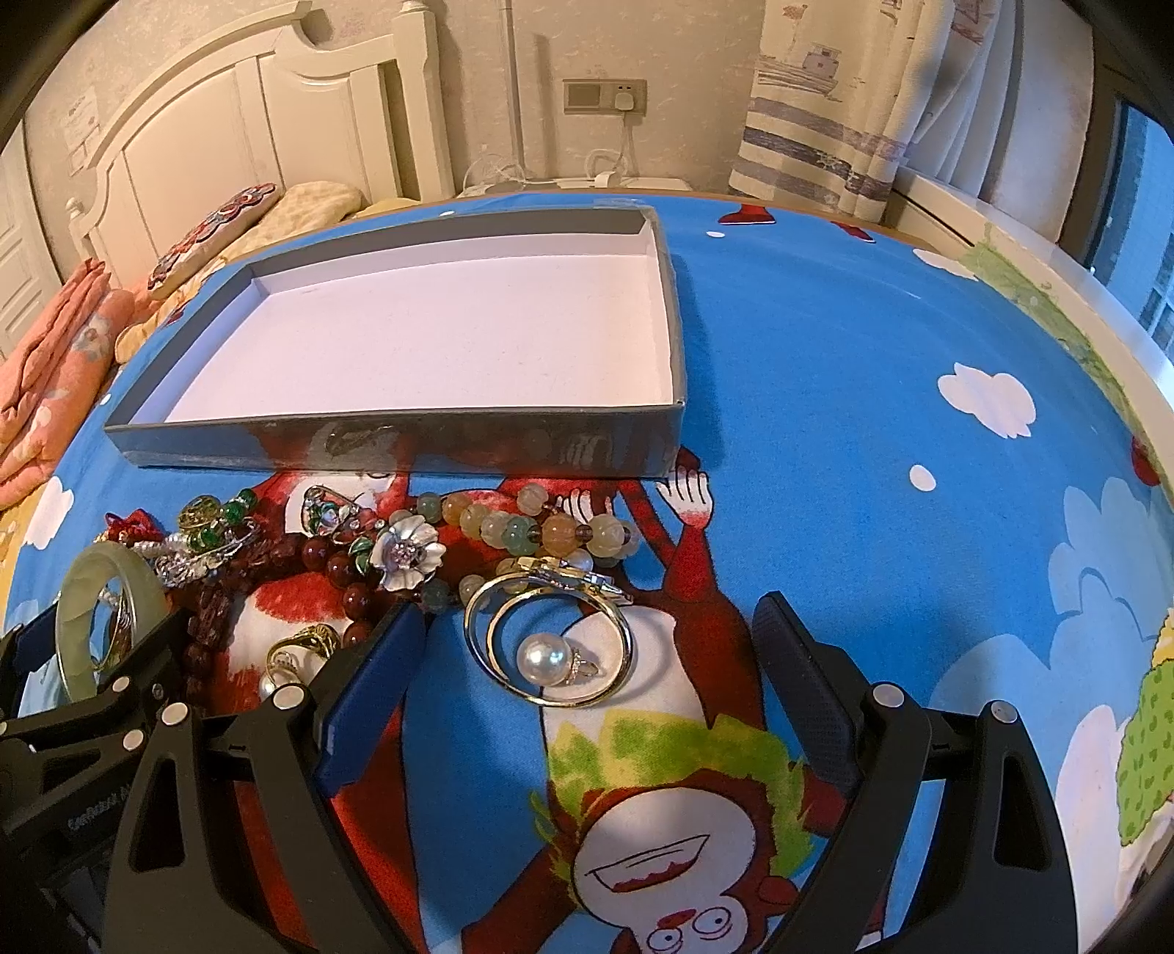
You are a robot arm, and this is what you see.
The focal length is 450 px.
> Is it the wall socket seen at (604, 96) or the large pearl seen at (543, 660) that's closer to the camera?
The large pearl.
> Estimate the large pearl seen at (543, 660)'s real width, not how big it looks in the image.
1.3 cm.
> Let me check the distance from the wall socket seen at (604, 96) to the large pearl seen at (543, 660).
105.3 cm.
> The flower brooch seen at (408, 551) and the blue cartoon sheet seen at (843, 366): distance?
19.3 cm.
